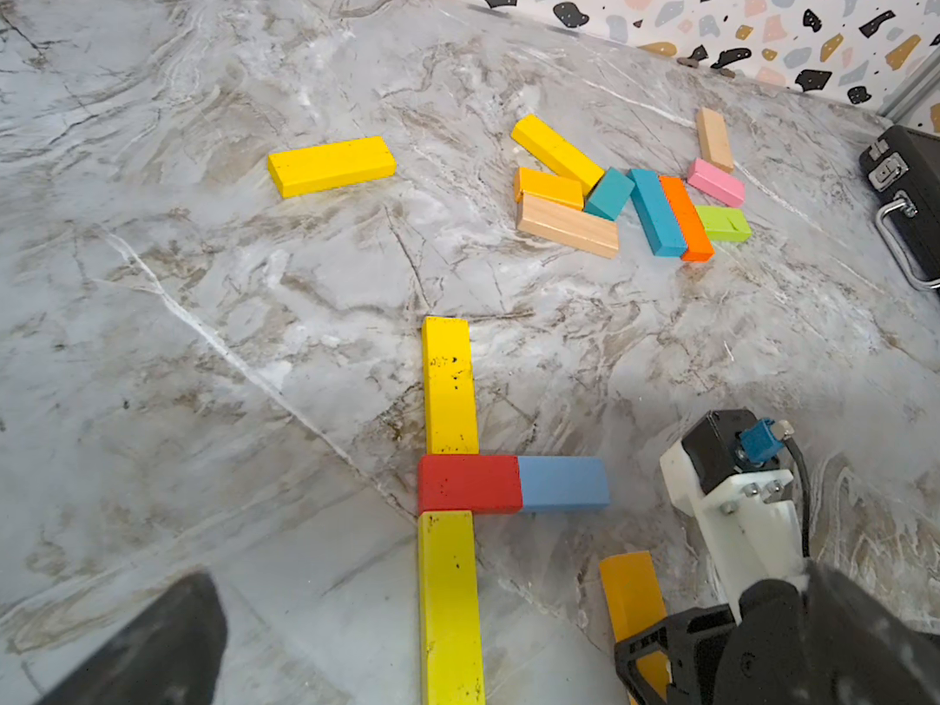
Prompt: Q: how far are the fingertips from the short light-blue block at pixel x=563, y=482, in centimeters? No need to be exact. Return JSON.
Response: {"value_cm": 28}

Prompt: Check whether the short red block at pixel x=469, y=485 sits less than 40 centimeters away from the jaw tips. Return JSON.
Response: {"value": true}

